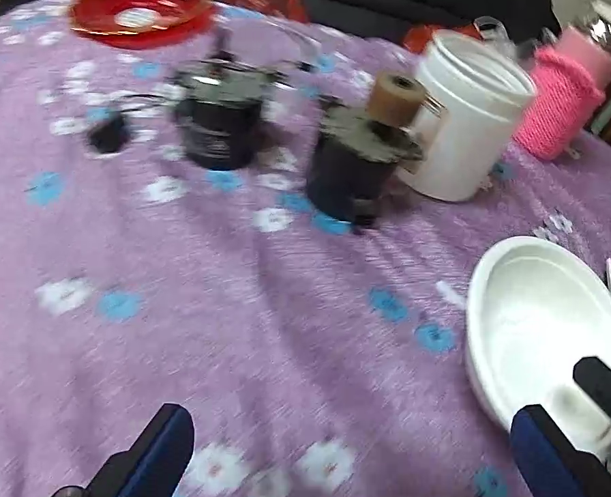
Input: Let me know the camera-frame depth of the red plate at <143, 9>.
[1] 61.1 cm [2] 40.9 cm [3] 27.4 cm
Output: 2
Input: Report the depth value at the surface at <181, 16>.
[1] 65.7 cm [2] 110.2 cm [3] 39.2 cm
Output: 3
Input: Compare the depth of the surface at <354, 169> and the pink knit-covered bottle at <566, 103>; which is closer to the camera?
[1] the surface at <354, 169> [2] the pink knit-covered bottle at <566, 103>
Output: 1
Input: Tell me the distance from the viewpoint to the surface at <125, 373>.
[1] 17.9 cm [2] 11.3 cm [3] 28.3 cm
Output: 1
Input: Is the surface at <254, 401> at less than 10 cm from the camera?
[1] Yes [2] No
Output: 2
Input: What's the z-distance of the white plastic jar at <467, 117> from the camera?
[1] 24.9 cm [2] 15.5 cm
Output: 1
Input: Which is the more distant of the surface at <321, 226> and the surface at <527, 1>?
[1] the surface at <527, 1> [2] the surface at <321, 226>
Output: 1
